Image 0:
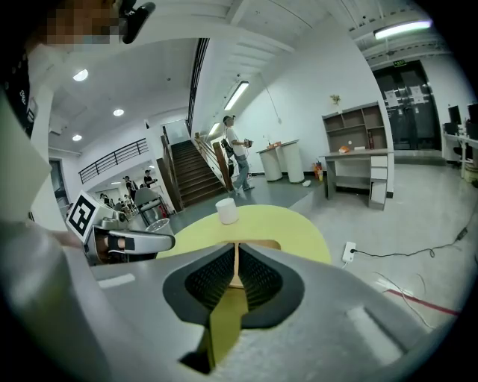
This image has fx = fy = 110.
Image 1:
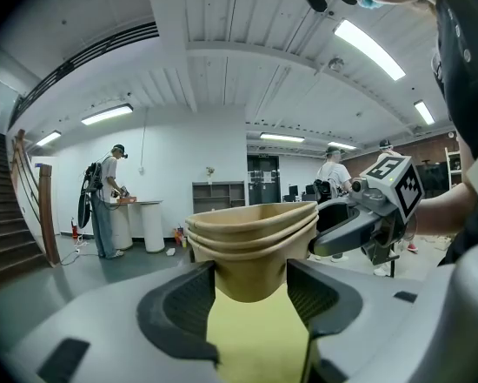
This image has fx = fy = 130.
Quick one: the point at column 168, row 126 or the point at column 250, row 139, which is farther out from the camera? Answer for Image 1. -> The point at column 250, row 139
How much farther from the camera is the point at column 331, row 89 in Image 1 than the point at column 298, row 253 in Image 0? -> 1.34 meters
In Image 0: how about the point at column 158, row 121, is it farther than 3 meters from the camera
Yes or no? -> Yes
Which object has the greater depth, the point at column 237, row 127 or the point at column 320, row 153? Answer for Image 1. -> The point at column 320, row 153
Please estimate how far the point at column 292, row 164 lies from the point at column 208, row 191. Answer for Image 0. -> ~2.00 meters
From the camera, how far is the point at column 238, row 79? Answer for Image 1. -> ~1.64 meters
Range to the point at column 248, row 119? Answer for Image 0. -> ~2.79 meters
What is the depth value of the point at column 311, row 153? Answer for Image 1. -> ~4.27 meters
